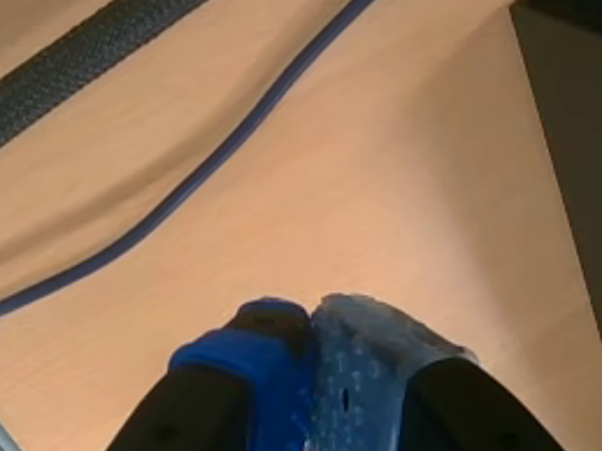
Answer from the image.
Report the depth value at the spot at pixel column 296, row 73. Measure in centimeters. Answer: 30.0
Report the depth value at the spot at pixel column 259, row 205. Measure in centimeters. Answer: 31.9
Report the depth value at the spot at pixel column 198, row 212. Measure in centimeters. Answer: 31.3
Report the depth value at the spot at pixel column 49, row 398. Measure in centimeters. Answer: 32.2
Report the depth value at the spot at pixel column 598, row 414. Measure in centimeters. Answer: 41.2
